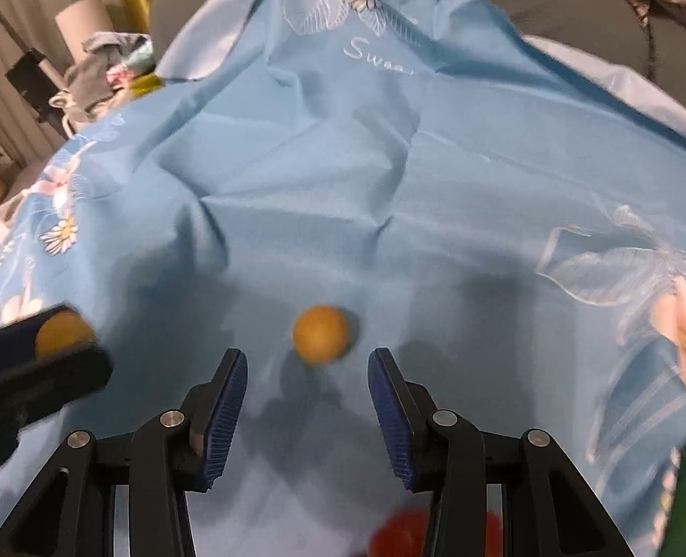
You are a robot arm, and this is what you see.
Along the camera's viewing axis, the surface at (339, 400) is 14 centimetres out.
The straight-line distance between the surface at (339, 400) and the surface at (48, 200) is 36 centimetres.
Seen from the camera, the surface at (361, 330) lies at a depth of 16 centimetres.
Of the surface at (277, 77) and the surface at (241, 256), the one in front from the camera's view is the surface at (241, 256).
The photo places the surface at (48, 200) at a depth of 24 centimetres.
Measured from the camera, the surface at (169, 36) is 37 centimetres away.
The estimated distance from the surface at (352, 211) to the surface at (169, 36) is 50 centimetres.
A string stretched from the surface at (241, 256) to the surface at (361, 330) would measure 8 centimetres.
